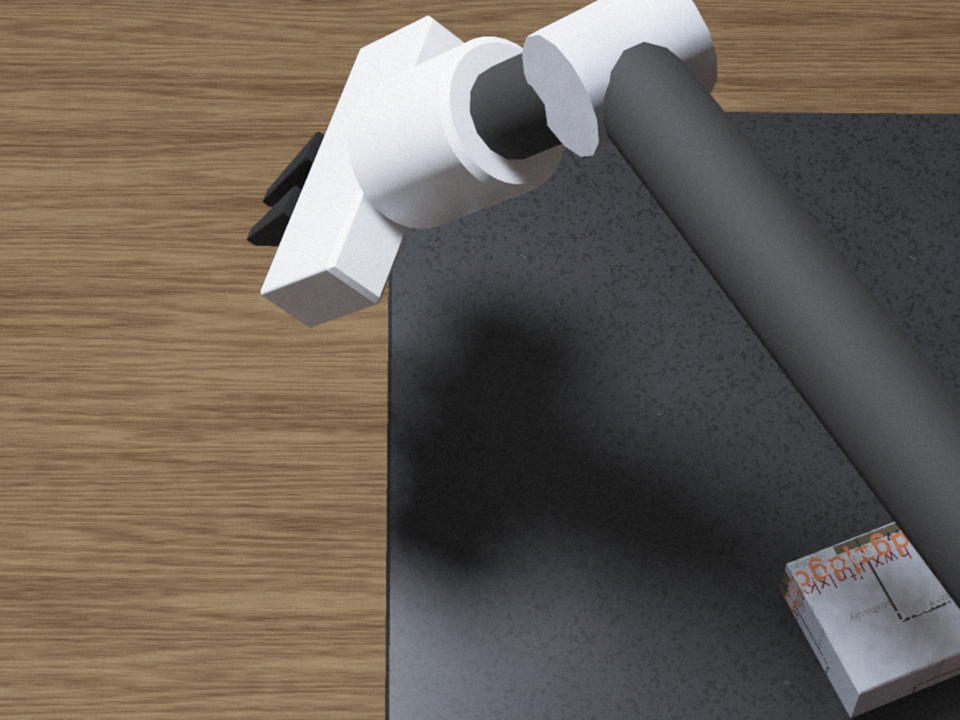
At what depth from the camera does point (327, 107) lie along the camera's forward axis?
2512 mm

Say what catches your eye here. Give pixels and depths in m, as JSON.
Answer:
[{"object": "box", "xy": [874, 618], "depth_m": 1.165}]

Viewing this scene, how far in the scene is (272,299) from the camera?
110.4 cm

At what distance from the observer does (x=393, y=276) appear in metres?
1.289

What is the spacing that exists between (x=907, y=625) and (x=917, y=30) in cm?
151.1

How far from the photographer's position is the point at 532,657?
1180 millimetres

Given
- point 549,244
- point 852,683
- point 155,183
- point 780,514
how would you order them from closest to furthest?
1. point 852,683
2. point 780,514
3. point 549,244
4. point 155,183

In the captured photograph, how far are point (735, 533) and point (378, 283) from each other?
0.244m

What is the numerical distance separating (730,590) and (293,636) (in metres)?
1.054

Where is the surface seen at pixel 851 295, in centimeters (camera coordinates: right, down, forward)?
(12.4, -2.1, 85.2)

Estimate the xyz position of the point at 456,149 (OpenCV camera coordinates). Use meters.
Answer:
(-0.009, -0.085, 1.028)

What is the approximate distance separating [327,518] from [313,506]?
0.057 feet

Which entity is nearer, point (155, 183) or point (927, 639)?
point (927, 639)

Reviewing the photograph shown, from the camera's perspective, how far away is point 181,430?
91.13 inches

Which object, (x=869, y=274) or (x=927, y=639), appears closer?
(x=927, y=639)

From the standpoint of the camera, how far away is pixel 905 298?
1.291 meters

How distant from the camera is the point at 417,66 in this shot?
3.495 feet

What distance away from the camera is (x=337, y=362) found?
2.357 m
